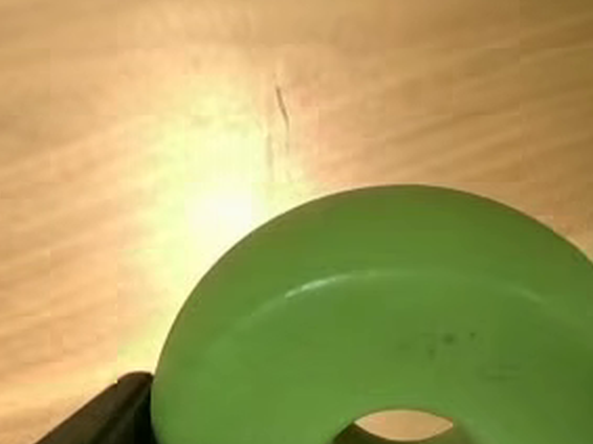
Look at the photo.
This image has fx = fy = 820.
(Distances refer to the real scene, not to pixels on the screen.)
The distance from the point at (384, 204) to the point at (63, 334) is 23.3 centimetres.
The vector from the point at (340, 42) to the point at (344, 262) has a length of 18.6 centimetres.
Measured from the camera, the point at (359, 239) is 7.8 centimetres away.
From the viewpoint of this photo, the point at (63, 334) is 29.5 centimetres away.
